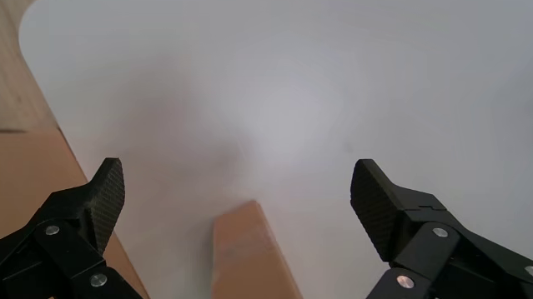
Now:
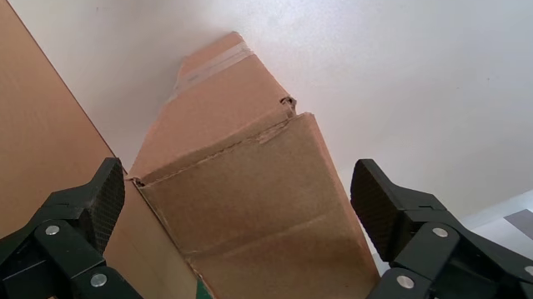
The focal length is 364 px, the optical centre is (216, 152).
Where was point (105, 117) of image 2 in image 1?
[143, 261]
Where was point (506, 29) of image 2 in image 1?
[471, 206]
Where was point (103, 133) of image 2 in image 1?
[139, 275]
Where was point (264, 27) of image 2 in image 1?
[278, 198]
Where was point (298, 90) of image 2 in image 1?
[305, 247]
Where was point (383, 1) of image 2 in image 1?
hidden
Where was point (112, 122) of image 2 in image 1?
[148, 266]
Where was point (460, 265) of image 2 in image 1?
on the gripper
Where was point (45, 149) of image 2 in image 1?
hidden
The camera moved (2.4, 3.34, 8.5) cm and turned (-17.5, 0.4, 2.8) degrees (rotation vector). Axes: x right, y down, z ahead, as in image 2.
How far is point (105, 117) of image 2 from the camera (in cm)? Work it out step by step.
In image 1: (143, 261)
Lens distortion: small
Without the rotation = (143, 261) rotated by (17.5, -0.4, -2.8) degrees = (146, 150)
Disparity in x = 146 - 105 = 41 px
Pixels from centre = 146 - 216 = -70 px
Depth = (focal length × move right - pixels from centre × move ahead) / disparity = (364 × 2.4 - (-70) × 8.5) / 41 = (873.6 - (-595)) / 41 = 1468.6 / 41 = 35.8 cm
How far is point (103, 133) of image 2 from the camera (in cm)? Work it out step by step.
In image 1: (139, 275)
Lens distortion: small
Without the rotation = (139, 275) rotated by (17.5, -0.4, -2.8) degrees = (144, 163)
Disparity in x = 144 - 103 = 41 px
Pixels from centre = 144 - 216 = -72 px
Depth = (focal length × move right - pixels from centre × move ahead) / disparity = (364 × 2.4 - (-72) × 8.5) / 41 = (873.6 - (-612)) / 41 = 1485.6 / 41 = 36.2 cm
